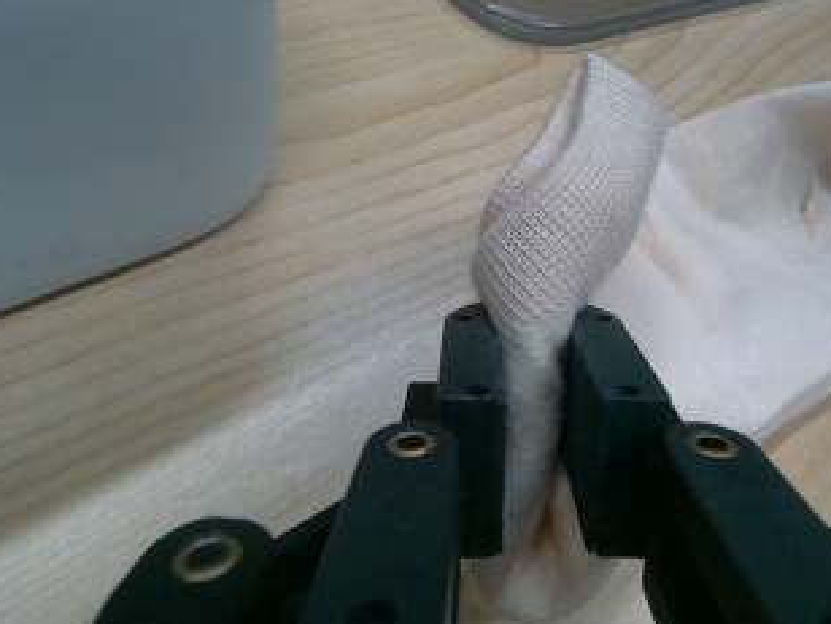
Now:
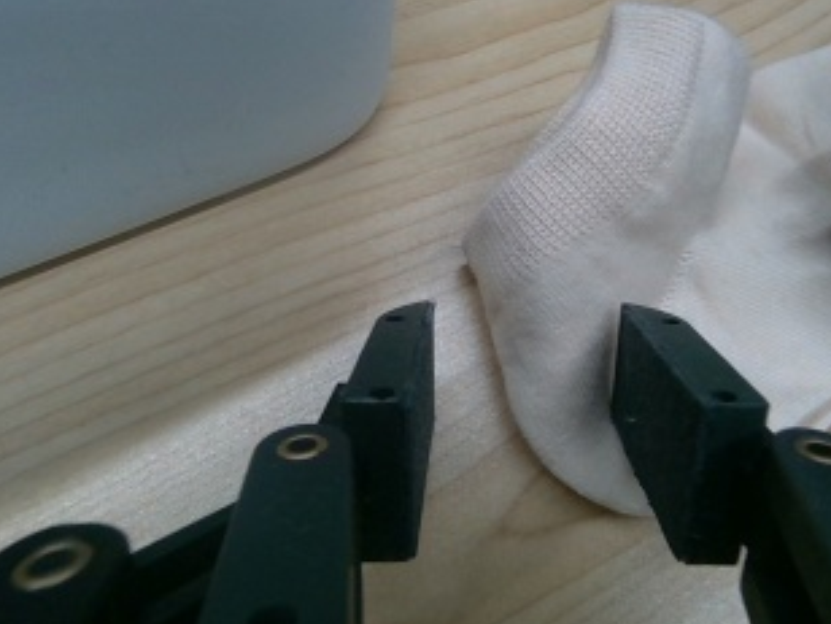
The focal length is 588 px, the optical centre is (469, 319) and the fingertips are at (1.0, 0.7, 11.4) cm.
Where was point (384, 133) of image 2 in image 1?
[268, 212]
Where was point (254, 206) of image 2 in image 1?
[130, 287]
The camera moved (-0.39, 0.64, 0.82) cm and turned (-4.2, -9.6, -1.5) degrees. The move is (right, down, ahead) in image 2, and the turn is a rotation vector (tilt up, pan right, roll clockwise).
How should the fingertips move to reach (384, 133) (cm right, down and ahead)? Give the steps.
In image 1: (268, 212)
Lens distortion: small
Without the rotation = (268, 212) rotated by (4.2, 9.6, 1.5) degrees = (374, 168)
Disparity in y = 168 - 133 = 35 px
Pixels from centre = 168 - 319 = -151 px
Depth = (focal length * move down - pixels from centre * move ahead) / disparity = (588 * 0.64 - (-151) * 0.82) / 35 = (376.32 - (-123.82)) / 35 = 500.14 / 35 = 14.3 cm
Right of the camera = (x - centre x) * depth / focal length = (384 - 469) * 14.3 / 588 = -2.1 cm
Down from the camera = (y - centre y) * depth / focal length = (133 - 319) * 14.3 / 588 = -4.5 cm
Offset = (right, down, depth) - fingertips = (-2.1, -4.5, 14.3) - (1.0, 0.7, 11.4) = (-3.1, -5.2, 2.9) cm
Between the fingers? no
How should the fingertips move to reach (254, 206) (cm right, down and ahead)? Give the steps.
In image 1: (130, 287)
Lens distortion: small
Without the rotation = (130, 287) rotated by (4.2, 9.6, 1.5) degrees = (250, 240)
Disparity in y = 240 - 206 = 34 px
Pixels from centre = 240 - 319 = -79 px
Depth = (focal length * move down - pixels from centre * move ahead) / disparity = (588 * 0.64 - (-79) * 0.82) / 34 = (376.32 - (-64.78)) / 34 = 441.1 / 34 = 13.0 cm
Right of the camera = (x - centre x) * depth / focal length = (254 - 469) * 13.0 / 588 = -4.8 cm
Down from the camera = (y - centre y) * depth / focal length = (206 - 319) * 13.0 / 588 = -2.5 cm
Offset = (right, down, depth) - fingertips = (-4.8, -2.5, 13.0) - (1.0, 0.7, 11.4) = (-5.8, -3.2, 1.6) cm
Between the fingers? no
